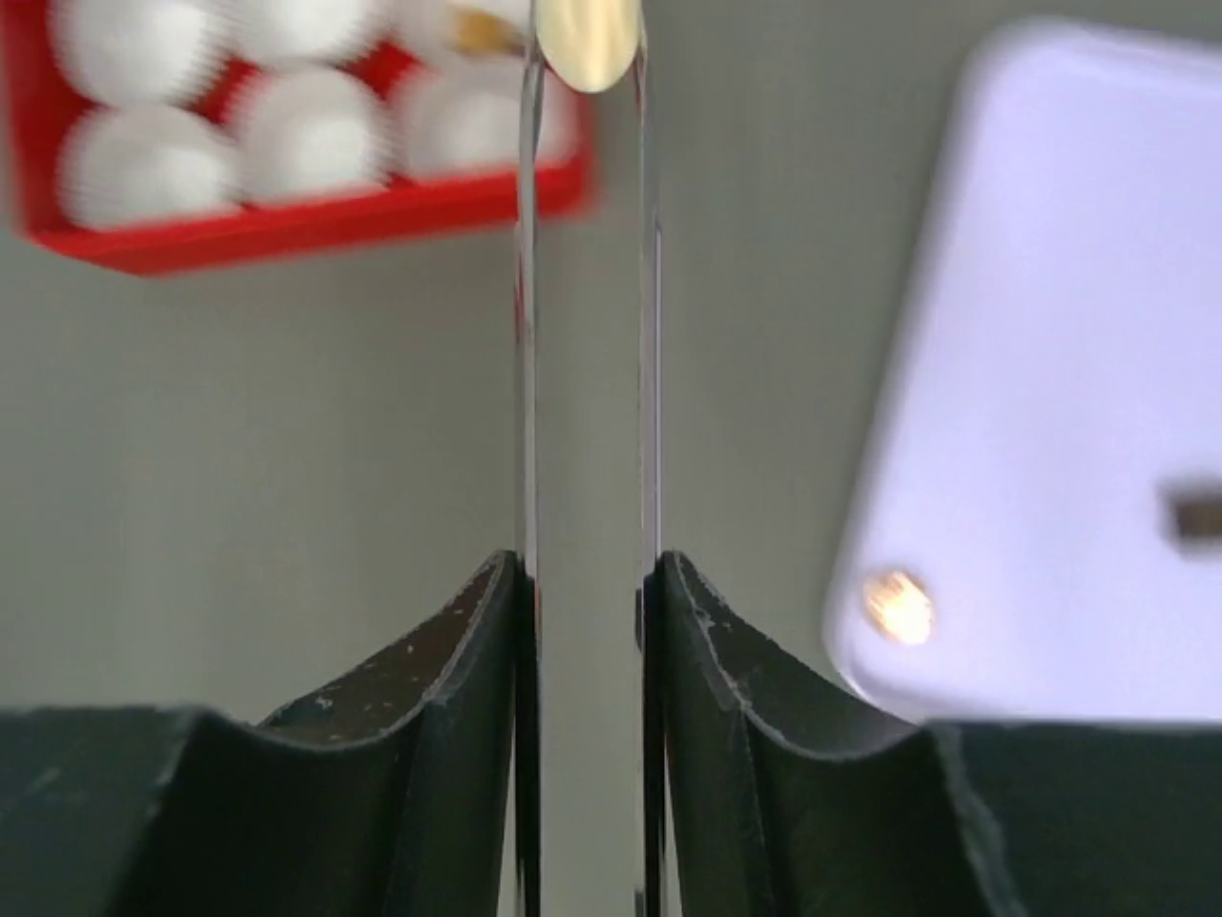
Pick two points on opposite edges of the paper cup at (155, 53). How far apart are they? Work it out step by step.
Real size: about 7.6 cm
Endpoints: (56, 53), (224, 53)
Size in the image = 224 - 56 = 168 px
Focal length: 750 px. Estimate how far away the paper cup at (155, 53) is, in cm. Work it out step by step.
Distance = focal length * real size / size in the image = 750 * 7.6 / 168 = 33.9 cm
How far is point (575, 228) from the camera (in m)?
0.357
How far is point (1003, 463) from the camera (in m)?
0.337
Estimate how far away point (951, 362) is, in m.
0.336
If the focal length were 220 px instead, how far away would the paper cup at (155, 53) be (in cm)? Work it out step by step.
Distance = focal length * real size / size in the image = 220 * 7.6 / 168 = 10.0 cm
